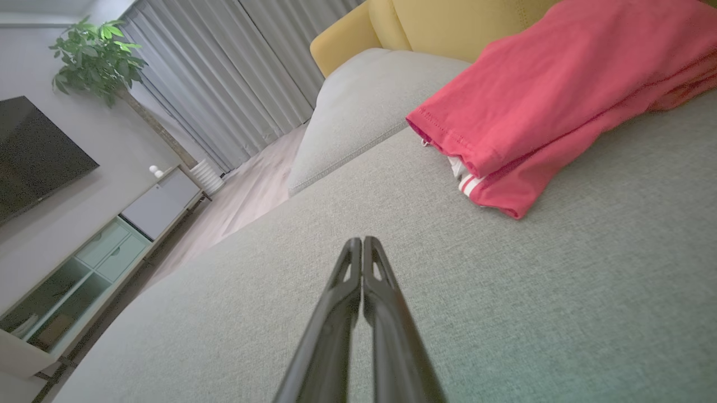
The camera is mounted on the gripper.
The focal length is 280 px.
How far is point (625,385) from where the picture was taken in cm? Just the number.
10.8
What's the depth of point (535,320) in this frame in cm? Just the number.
14.0
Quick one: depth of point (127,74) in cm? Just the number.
257.2
